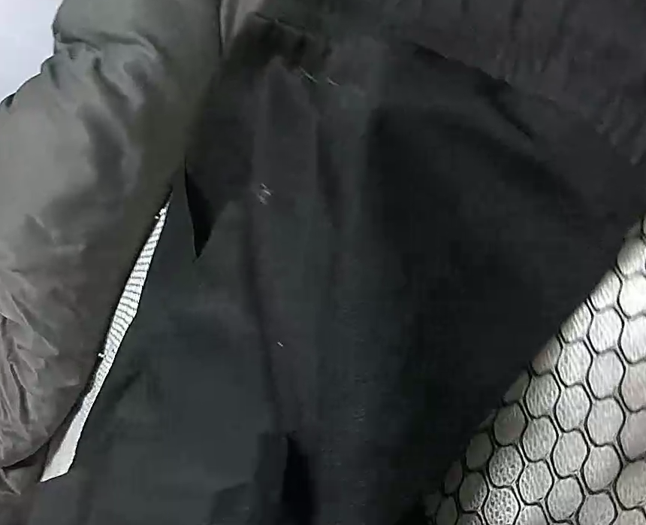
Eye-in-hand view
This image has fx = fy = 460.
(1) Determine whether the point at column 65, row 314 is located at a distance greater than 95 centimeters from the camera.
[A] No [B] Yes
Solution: A
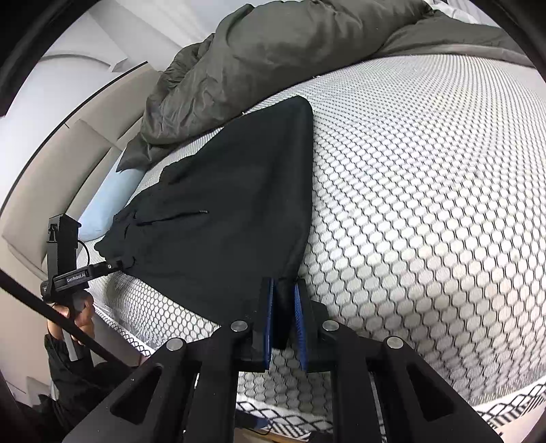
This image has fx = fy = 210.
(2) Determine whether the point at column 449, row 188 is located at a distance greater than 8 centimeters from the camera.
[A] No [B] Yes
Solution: B
